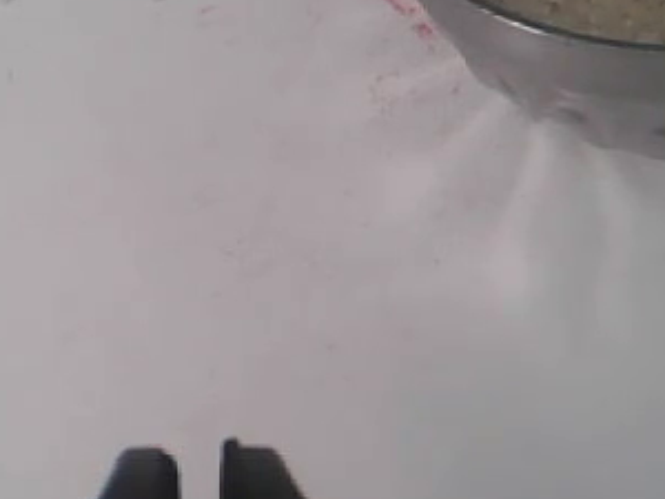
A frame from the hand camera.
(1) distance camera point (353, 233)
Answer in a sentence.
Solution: Point (353, 233) has a depth from the camera of 36.7 cm.
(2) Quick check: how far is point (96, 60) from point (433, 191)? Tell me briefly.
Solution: Straight-line distance, point (96, 60) to point (433, 191): 15.5 cm.
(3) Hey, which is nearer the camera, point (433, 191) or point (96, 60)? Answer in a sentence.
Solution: Of point (433, 191) and point (96, 60), the lower depth value goes to point (433, 191).
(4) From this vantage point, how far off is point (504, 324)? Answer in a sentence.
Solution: Point (504, 324) is at a depth of 33.6 cm.
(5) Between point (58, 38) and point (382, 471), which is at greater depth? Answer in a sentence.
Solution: Seen from the camera, of point (58, 38) and point (382, 471) the further one is point (58, 38).
